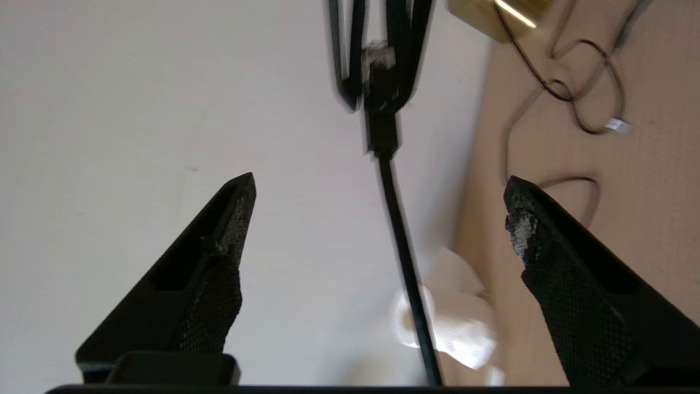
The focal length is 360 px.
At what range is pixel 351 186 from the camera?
0.476 m

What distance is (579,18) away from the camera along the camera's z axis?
0.426 meters

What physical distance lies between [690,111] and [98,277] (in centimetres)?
58.6

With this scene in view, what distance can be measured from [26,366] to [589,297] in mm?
478

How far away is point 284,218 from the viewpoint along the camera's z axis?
442 mm

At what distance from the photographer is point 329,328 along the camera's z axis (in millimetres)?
453

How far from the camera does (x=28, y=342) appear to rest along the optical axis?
1.133ft

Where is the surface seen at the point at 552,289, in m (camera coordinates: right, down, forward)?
(0.052, 0.023, 0.090)

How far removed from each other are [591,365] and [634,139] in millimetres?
353

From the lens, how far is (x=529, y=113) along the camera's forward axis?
0.459m

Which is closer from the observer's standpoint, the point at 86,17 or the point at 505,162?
the point at 86,17

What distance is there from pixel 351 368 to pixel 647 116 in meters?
0.429

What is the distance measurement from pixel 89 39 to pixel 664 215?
0.590m

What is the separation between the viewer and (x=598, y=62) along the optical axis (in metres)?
0.387

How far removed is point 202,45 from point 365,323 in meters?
0.405

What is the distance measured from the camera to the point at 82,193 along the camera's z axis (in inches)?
14.59

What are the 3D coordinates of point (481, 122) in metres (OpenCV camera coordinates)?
(0.201, -0.120, 0.541)

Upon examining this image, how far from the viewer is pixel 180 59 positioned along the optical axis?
0.412 meters

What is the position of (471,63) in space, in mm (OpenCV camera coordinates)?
(192, -218, 560)

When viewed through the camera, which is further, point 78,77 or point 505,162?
point 505,162
